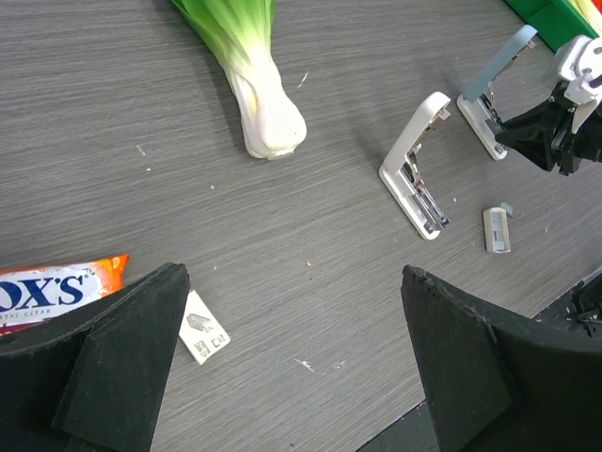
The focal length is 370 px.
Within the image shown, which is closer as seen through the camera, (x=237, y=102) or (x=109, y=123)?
(x=109, y=123)

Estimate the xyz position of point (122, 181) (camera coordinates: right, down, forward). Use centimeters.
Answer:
(-14.9, -3.9, 30.5)

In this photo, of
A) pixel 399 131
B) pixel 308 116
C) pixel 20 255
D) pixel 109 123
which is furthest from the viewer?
pixel 399 131

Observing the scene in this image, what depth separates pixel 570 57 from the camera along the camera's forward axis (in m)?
0.315

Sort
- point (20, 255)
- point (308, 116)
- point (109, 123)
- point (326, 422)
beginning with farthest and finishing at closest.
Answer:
point (308, 116) → point (326, 422) → point (109, 123) → point (20, 255)

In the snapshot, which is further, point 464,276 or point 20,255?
point 464,276

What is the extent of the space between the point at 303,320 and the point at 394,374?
0.123 meters

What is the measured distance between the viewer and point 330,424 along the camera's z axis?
13.85 inches

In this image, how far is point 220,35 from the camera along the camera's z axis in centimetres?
31.3

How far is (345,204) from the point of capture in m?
0.396

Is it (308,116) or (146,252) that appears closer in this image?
(146,252)

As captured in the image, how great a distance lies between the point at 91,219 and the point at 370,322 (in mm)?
278

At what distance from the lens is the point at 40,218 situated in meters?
0.277

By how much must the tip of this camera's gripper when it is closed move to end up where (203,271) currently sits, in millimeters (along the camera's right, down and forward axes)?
(-82, 20, 173)

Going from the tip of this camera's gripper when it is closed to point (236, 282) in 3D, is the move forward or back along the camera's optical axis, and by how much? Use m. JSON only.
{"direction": "forward", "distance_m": 0.184}

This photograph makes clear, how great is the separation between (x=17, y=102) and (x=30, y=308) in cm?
16.0

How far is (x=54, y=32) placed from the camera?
0.299 m

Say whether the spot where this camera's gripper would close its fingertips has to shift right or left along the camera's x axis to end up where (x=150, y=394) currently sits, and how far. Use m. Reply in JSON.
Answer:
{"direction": "left", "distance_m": 0.043}

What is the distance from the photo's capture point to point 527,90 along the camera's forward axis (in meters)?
0.575

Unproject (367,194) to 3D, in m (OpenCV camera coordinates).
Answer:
(0.072, -0.037, 0.410)

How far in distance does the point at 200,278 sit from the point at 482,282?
1.150 ft

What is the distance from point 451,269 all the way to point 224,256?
0.910 ft

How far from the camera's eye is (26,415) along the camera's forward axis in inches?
2.44

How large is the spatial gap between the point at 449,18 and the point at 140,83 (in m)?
0.436

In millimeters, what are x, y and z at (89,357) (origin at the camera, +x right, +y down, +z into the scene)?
(-46, 28, 79)

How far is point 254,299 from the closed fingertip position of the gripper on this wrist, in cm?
19.9

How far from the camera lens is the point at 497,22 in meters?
0.567
